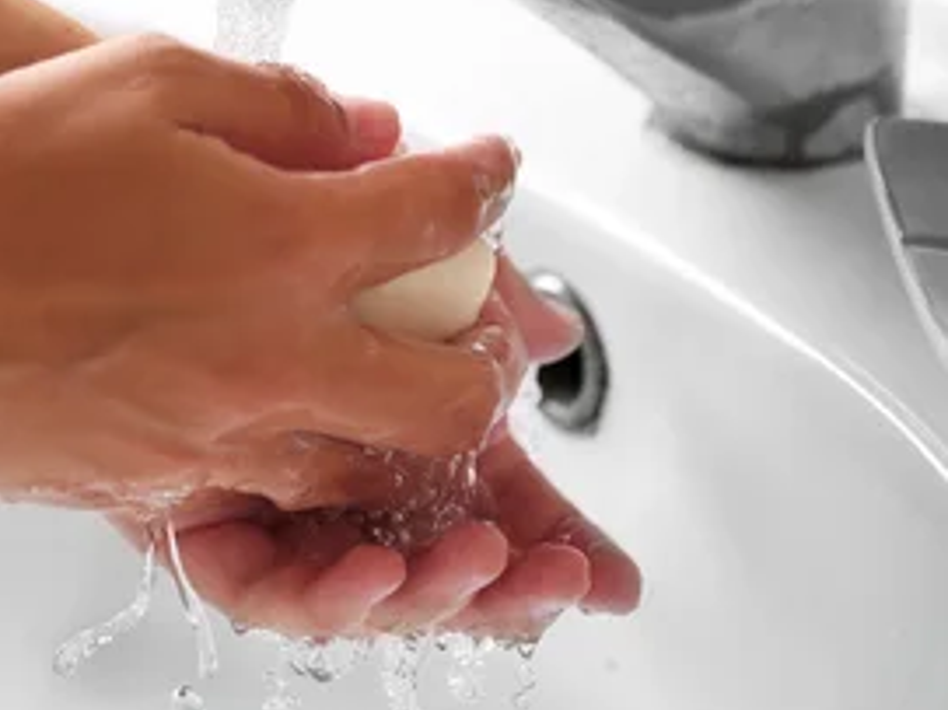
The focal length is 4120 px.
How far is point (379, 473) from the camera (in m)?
0.891
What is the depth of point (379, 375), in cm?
83.6
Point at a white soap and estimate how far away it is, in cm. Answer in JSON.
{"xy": [432, 295], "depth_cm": 86.7}
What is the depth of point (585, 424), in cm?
99.7
